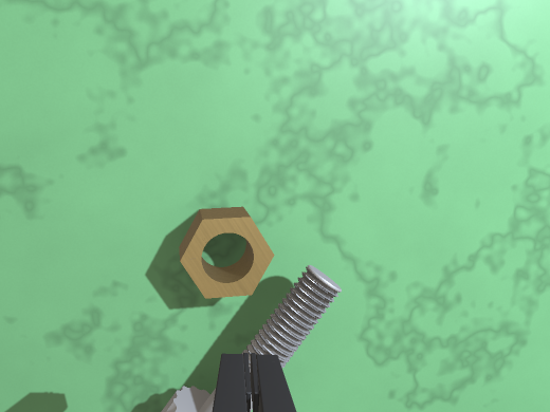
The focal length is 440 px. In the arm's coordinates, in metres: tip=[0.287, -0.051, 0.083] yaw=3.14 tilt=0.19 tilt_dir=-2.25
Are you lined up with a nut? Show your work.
Nut: pixel (231, 275)
Where the gripper would land: (216, 257)
Gap right in the image ≈ 0.006 m
Gap up in the image ≈ -0.005 m
Image right, in the arm's axes = (cos(yaw), sin(yaw)) = (cos(3.14), sin(3.14)) = (-1.000, 0.002)
Image up, in the arm's axes = (-sin(yaw), cos(yaw)) = (-0.002, -1.000)
Move = gap right × image right + gap up × image up = 0.006 × (-1.000, 0.002) + (-0.005) × (-0.002, -1.000) = (-0.006, 0.005) m
Goal = tip + move = (0.287, -0.051) + (-0.006, 0.005) = (0.281, -0.046) m
Length of the move = √((-0.006)² + 0.005²) = 0.008 m
Lined up (within 0.02 m)? 0.008 < 0.02, so yes
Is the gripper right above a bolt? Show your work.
Bolt: pixel (269, 341)
Where the gripper would land: (216, 257)
Gap right in the image ≈ 0.022 m
Gap up in the image ≈ -0.030 m
Image right, in the arm's axes = (cos(yaw), sin(yaw)) = (cos(3.14), sin(3.14)) = (-1.000, 0.002)
Image up, in the arm's axes = (-sin(yaw), cos(yaw)) = (-0.002, -1.000)
Move = gap right × image right + gap up × image up = 0.022 × (-1.000, 0.002) + (-0.030) × (-0.002, -1.000) = (-0.022, 0.030) m
Goal = tip + move = (0.287, -0.051) + (-0.022, 0.030) = (0.265, -0.021) m
Length of the move = √((-0.022)² + 0.030²) = 0.037 m
Lined up (within 0.02 m)? 0.037 ≥ 0.02, so no
